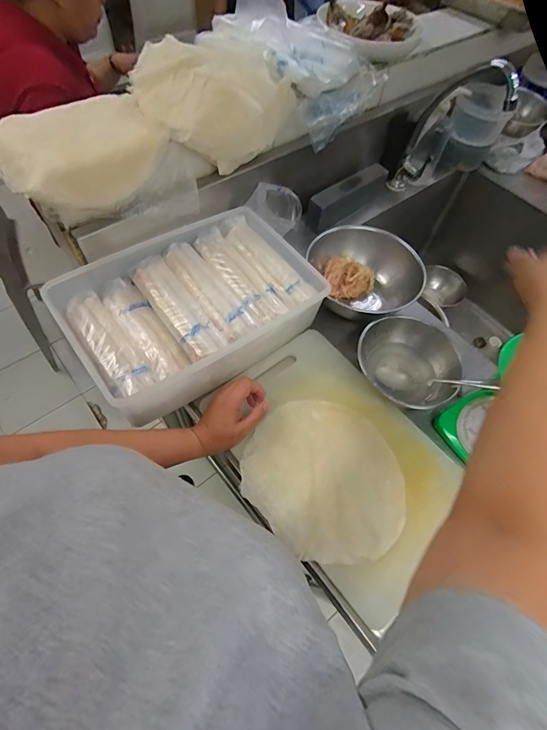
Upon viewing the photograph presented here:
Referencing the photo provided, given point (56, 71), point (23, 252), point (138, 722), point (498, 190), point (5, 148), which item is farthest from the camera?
point (23, 252)

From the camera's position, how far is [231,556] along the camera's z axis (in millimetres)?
237

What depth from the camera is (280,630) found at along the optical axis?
21.5cm

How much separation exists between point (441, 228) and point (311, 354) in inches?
33.76

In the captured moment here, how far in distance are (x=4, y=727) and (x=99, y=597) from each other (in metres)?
0.053

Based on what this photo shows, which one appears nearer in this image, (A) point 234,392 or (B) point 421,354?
(A) point 234,392

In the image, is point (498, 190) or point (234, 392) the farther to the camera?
point (498, 190)

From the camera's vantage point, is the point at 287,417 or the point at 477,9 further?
the point at 477,9

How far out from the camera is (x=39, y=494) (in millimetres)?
217

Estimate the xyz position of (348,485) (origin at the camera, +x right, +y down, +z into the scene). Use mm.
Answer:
(110, 176, 521)

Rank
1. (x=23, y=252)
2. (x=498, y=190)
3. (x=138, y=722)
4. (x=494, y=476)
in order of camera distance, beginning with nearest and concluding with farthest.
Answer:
(x=138, y=722) → (x=494, y=476) → (x=498, y=190) → (x=23, y=252)

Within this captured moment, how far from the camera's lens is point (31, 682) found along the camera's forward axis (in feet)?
0.486

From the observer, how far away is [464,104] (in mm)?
922

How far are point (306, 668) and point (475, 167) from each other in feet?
3.940

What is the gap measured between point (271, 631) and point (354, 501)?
1.053 feet

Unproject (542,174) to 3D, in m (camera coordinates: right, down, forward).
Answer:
(0.749, -0.531, 0.994)

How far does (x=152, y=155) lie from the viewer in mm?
523

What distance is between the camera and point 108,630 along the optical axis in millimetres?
169

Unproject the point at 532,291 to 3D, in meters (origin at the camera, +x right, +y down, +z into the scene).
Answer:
(0.252, -0.072, 0.348)

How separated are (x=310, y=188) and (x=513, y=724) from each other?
832mm

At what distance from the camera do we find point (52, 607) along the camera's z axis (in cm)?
17.6

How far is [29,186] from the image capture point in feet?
1.524

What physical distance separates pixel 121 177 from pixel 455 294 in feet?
3.501
